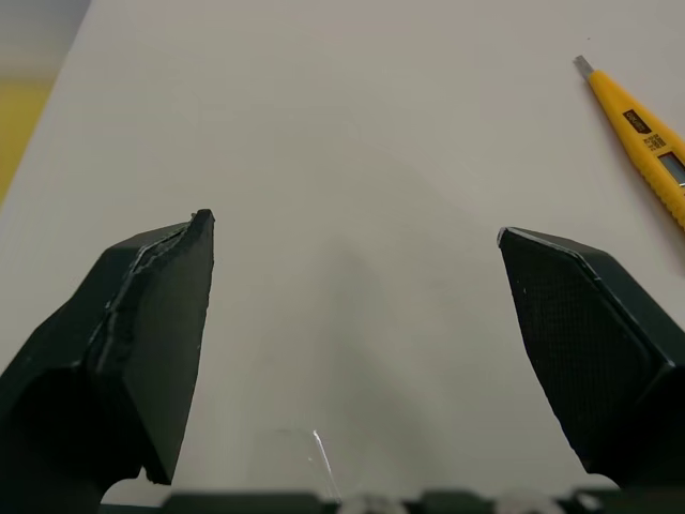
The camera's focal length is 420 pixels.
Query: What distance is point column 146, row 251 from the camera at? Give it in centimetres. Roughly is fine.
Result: 7 centimetres.
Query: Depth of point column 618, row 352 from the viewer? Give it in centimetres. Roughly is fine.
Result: 6 centimetres.
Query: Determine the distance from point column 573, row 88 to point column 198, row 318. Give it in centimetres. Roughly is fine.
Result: 19 centimetres.
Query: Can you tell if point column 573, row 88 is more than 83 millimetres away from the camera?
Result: Yes.
